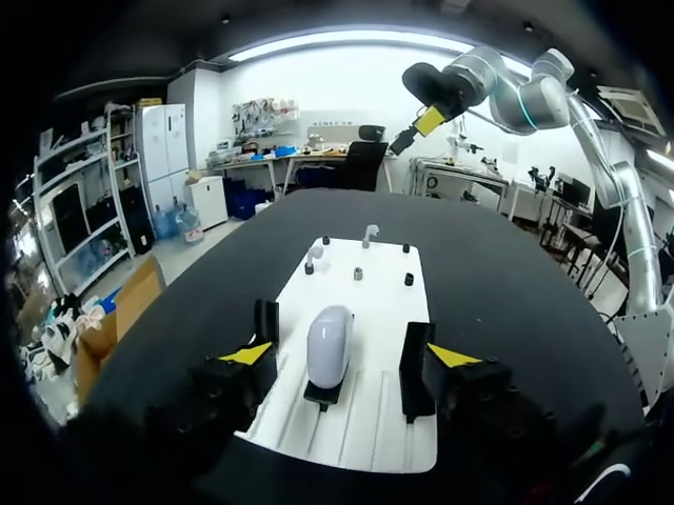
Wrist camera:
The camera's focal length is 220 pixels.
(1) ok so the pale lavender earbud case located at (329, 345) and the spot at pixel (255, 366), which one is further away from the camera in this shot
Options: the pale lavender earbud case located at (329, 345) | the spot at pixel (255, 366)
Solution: the pale lavender earbud case located at (329, 345)
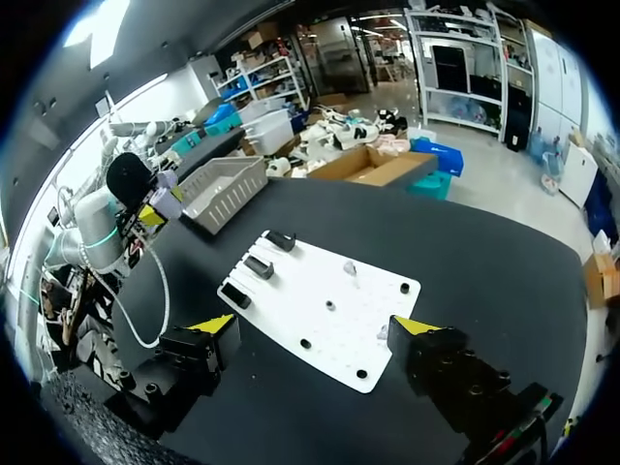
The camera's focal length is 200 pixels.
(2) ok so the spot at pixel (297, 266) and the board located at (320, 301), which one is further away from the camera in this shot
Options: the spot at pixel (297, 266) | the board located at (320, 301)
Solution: the spot at pixel (297, 266)
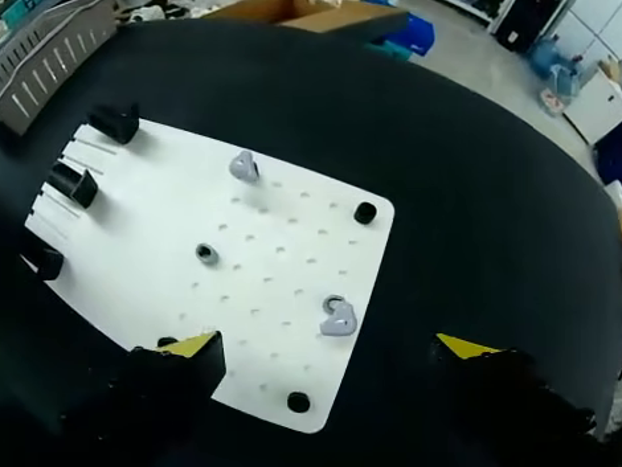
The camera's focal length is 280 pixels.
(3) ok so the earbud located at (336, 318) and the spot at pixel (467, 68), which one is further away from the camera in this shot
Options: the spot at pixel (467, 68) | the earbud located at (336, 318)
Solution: the spot at pixel (467, 68)
